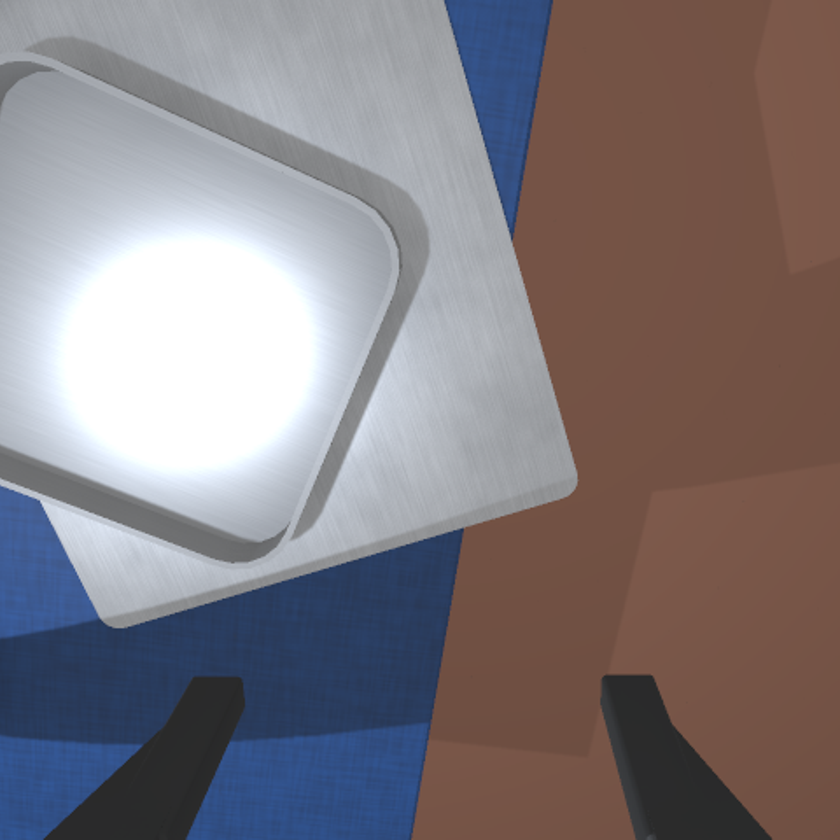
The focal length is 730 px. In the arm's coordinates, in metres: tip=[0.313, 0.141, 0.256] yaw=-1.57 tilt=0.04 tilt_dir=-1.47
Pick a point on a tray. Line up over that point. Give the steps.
Tray: pixel (135, 314)
Where the gripper would land: (432, 374)
Offset right in the picture ≈ -0.152 m
Offset up in the picture ≈ 0.037 m
Picture right, in the arm's axes = (cos(yaw), sin(yaw)) = (cos(-1.57), sin(-1.57)) = (0.001, -1.000)
Picture up, in the arm's axes = (-sin(yaw), cos(yaw)) = (1.000, 0.001)
Move = offset right × picture right + offset up × picture up = -0.152 × (0.001, -1.000) + 0.037 × (1.000, 0.001) = (0.037, 0.152) m
Target = tip + move = (0.313, 0.141) + (0.037, 0.152) = (0.350, 0.293) m
Distance to move = √(0.037² + 0.152²) = 0.156 m
Lined up before moving (within 0.02 m)? 0.156 ≥ 0.02, so no
